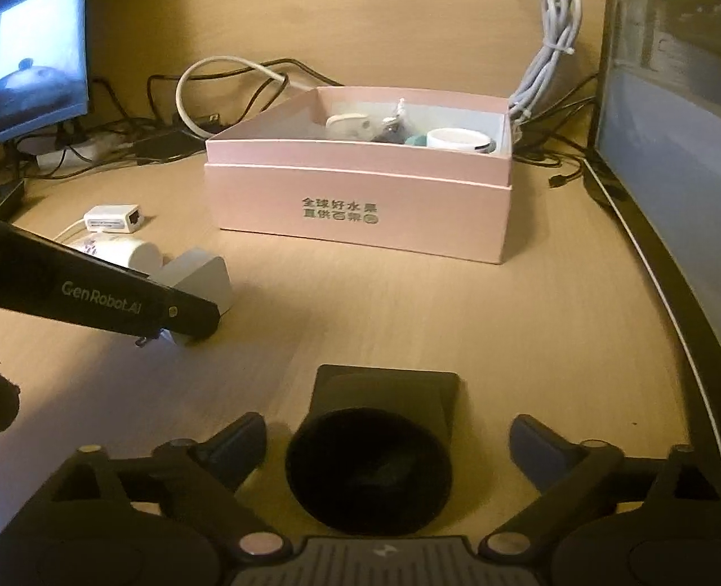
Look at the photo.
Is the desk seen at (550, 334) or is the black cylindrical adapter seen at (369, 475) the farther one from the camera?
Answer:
the desk
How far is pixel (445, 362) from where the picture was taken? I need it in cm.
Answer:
19.1 centimetres
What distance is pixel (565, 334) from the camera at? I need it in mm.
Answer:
202 millimetres
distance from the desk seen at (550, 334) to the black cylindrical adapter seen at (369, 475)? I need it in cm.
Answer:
13.2 centimetres
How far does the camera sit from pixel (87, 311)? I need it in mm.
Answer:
118 millimetres
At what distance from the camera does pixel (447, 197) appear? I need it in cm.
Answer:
23.7 centimetres
